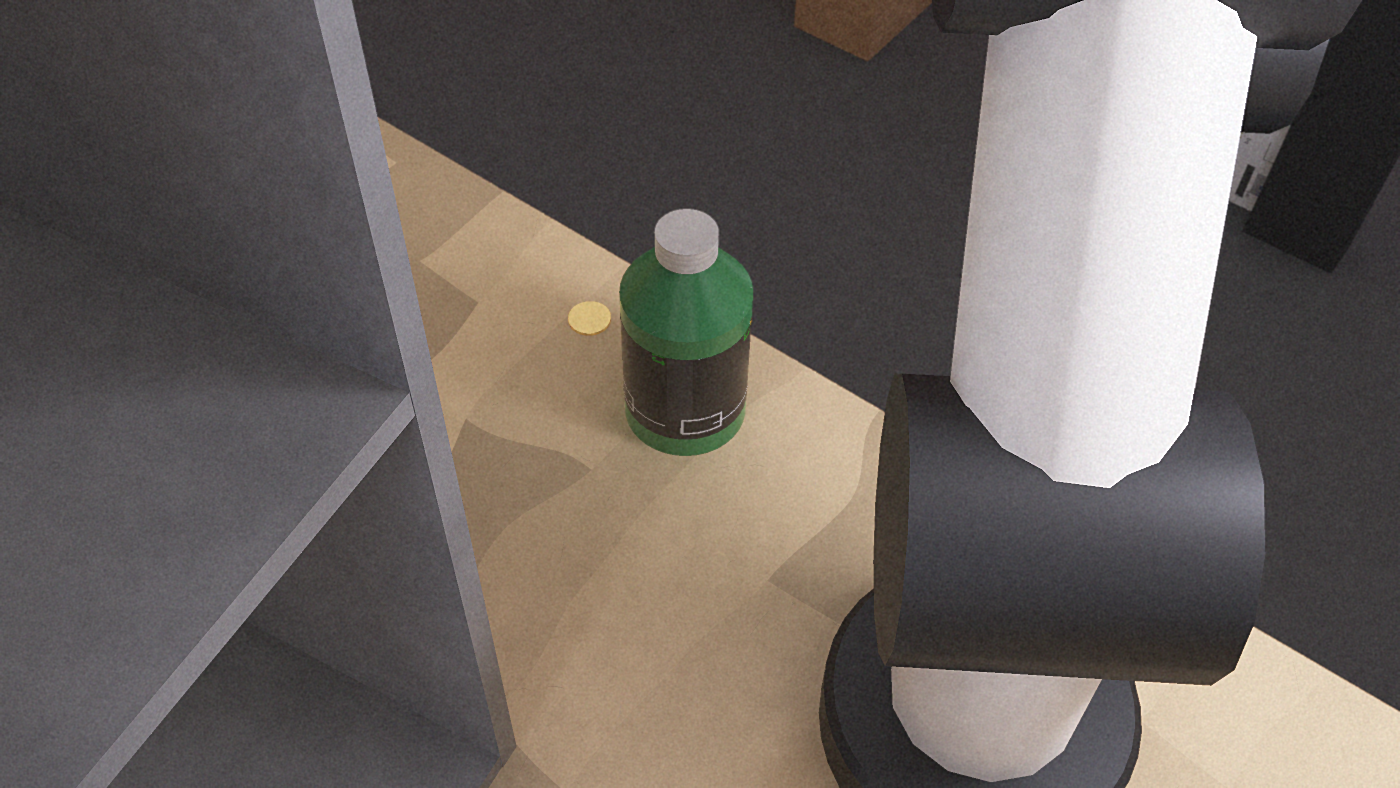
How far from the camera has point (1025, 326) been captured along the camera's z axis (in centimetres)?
44.8

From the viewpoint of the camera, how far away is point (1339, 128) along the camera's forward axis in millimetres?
1606

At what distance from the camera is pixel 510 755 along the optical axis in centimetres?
63.1

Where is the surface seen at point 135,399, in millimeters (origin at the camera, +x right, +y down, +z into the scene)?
(-166, 2, 407)

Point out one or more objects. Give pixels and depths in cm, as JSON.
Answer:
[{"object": "coin", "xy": [589, 318], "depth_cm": 79.1}]

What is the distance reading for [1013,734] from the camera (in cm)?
55.3

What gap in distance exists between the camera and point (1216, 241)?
44.6 cm

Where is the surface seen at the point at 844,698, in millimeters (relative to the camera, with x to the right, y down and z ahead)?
(64, 135, 613)

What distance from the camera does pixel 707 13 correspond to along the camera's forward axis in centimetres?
205.3

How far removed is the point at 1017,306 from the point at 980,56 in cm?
164.6

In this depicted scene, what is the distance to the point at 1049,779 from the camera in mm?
592

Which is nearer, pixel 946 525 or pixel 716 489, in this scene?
pixel 946 525

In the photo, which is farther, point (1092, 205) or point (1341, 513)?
point (1341, 513)

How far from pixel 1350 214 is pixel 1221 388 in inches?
10.76

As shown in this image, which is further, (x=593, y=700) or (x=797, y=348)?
(x=797, y=348)

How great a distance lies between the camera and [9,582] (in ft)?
1.21

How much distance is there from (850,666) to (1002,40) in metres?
0.30

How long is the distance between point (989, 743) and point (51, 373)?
1.234ft
